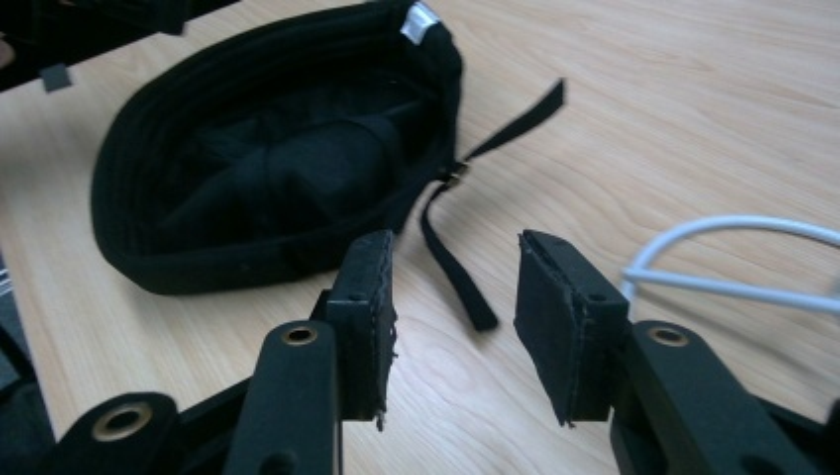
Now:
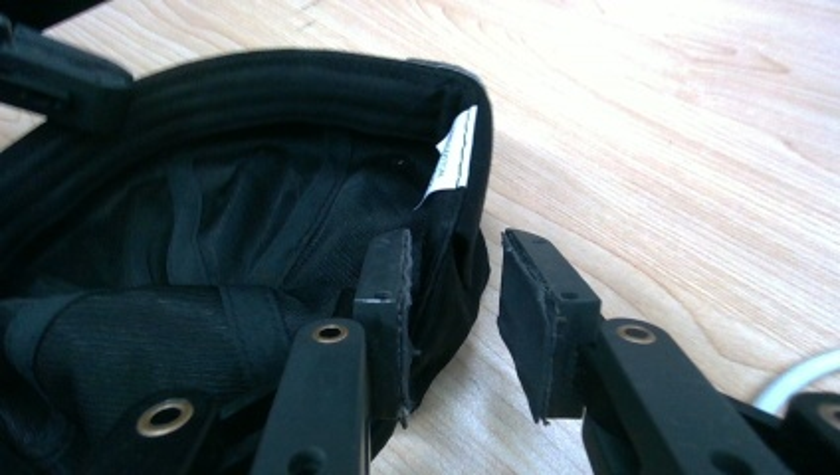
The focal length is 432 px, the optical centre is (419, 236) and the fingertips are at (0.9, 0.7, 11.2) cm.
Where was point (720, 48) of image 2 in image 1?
[666, 54]
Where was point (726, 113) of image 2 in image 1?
[663, 93]
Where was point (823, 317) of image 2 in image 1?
[702, 204]
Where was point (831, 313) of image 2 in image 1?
[708, 202]
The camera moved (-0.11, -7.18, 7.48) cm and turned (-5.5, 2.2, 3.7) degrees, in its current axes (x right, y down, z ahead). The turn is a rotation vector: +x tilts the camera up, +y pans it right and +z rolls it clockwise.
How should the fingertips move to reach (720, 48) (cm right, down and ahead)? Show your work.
In image 1: (666, 54)
Lens distortion: small
Corrected for the turn = (666, 54) rotated by (5.5, -2.2, -3.7) degrees = (642, -8)
Shift in x = 642 − 720 = -78 px
Pixels from centre = 642 − 419 = 223 px
Depth = (focal length × move right − pixels from centre × move ahead) / shift = (432 × (-0.11) − 223 × 7.48) / (-78) = (-47.52 − 1668.04) / (-78) = -1715.56 / (-78) = 22.0 cm
Right of the camera ≈ 15.5 cm
Down from the camera ≈ -9.8 cm
From the fingertips = (right, down, depth) − fingertips = (15.5, -9.8, 22.0) − (0.9, 0.7, 11.2) = (14.6, -10.5, 10.8) cm
Is that point where the fingertips would close? no
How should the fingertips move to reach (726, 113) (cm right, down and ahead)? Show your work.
In image 1: (663, 93)
Lens distortion: small
Corrected for the turn = (663, 93) rotated by (5.5, -2.2, -3.7) degrees = (639, 33)
Shift in x = 639 − 726 = -87 px
Pixels from centre = 639 − 419 = 220 px
Depth = (focal length × move right − pixels from centre × move ahead) / shift = (432 × (-0.11) − 220 × 7.48) / (-87) = (-47.52 − 1645.6) / (-87) = -1693.12 / (-87) = 19.5 cm
Right of the camera ≈ 14.0 cm
Down from the camera ≈ -5.6 cm
From the fingertips = (right, down, depth) − fingertips = (14.0, -5.6, 19.5) − (0.9, 0.7, 11.2) = (13.1, -6.3, 8.3) cm
Is that point where the fingertips would close? no
